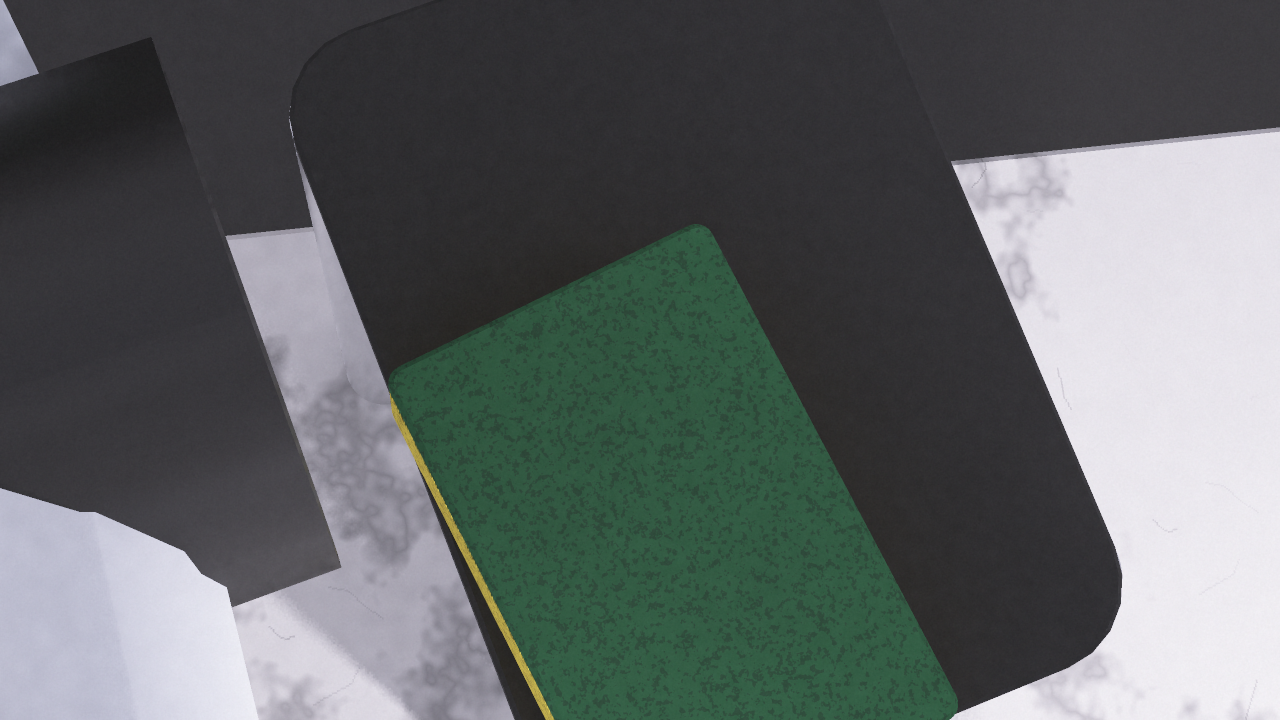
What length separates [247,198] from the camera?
152.2 cm

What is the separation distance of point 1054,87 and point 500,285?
1187 millimetres

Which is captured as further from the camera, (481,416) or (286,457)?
(481,416)

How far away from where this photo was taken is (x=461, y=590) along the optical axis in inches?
28.15

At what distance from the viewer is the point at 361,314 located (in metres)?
0.45

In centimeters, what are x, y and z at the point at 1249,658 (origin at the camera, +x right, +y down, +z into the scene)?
(19.3, 9.5, 73.2)

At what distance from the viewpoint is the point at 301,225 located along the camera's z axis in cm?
152.1

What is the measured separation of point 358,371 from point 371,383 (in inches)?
0.50

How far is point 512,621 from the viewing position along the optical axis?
15.99 inches

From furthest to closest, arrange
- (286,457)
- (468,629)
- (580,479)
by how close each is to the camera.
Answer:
(468,629)
(580,479)
(286,457)

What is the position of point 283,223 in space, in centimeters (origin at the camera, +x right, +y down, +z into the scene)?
(-23.5, -9.0, 152.1)

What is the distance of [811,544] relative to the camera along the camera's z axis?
413 millimetres

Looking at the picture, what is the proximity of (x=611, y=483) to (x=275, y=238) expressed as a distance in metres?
0.34

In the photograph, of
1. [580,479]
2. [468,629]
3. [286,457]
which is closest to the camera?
[286,457]

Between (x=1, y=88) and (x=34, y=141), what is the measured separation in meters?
0.02

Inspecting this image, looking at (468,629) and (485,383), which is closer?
(485,383)

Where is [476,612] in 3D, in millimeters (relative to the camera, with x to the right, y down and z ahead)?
(-31, 48, 439)

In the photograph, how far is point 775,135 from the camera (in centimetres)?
46.1

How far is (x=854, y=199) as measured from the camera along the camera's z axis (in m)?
0.46

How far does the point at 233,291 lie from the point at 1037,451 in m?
0.20

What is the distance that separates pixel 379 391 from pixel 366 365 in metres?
0.04

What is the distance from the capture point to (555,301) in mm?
417
